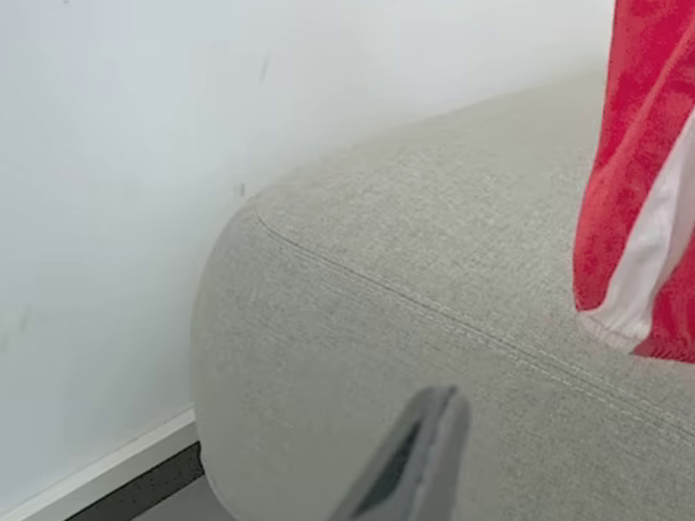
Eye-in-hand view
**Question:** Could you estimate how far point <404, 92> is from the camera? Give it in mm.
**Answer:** 805 mm

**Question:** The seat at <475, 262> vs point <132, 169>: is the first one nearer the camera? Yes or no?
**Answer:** Yes

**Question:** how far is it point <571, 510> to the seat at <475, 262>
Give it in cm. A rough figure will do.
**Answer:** 15 cm

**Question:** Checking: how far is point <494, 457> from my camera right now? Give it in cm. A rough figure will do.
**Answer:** 39 cm

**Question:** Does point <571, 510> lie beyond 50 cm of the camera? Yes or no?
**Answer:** No

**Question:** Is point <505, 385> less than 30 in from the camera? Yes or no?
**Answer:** Yes

